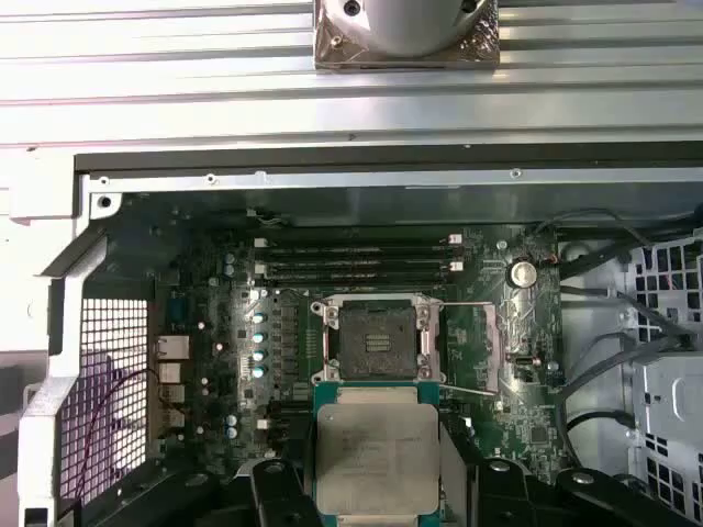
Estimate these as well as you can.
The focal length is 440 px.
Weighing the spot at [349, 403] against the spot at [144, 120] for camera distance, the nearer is the spot at [349, 403].
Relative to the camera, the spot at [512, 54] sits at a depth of 37.8 cm.
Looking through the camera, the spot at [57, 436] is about 19.7 cm away.
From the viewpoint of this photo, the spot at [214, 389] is 33.4 cm away.
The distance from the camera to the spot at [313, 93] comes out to 37.9 cm.
